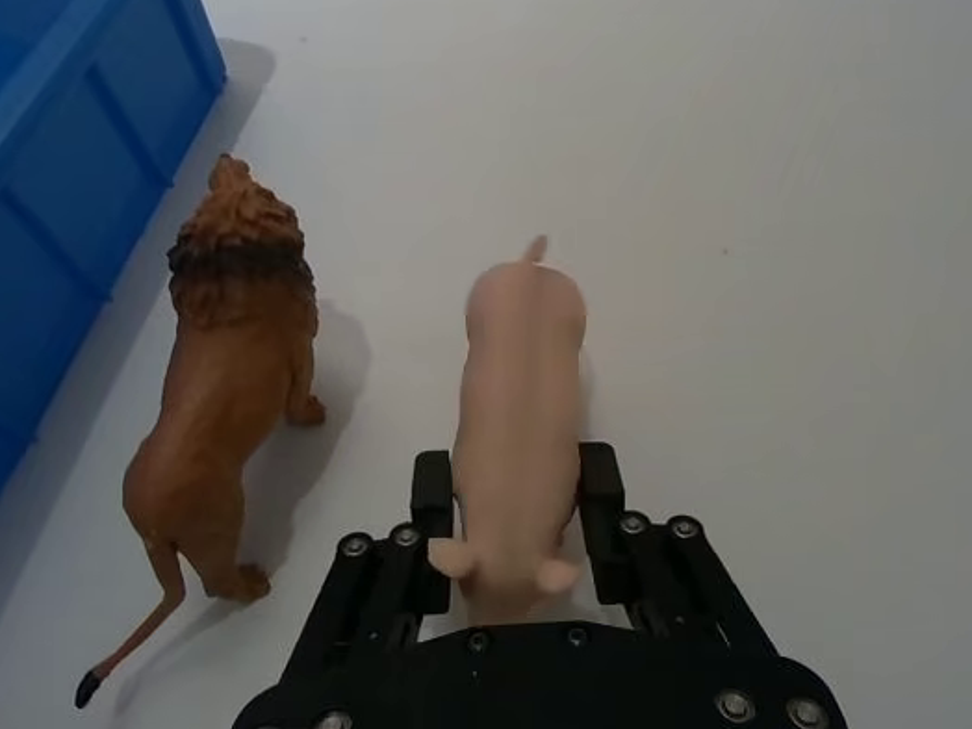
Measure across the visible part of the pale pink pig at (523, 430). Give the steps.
Physical size ≈ 2.8 cm
Opposite edges: (458, 429), (580, 432)
Size in the image = √((580 - 458)² + (432 - 429)²) = 122 px
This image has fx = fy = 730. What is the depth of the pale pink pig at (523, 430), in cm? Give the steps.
Depth = focal length × physical size / size in the image = 730 × 2.8 / 122 = 16.8 cm
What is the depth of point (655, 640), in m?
0.114
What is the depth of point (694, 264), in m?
0.234
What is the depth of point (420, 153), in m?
0.262
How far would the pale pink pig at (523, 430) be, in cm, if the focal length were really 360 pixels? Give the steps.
Depth = focal length × physical size / size in the image = 360 × 2.8 / 122 = 8.3 cm
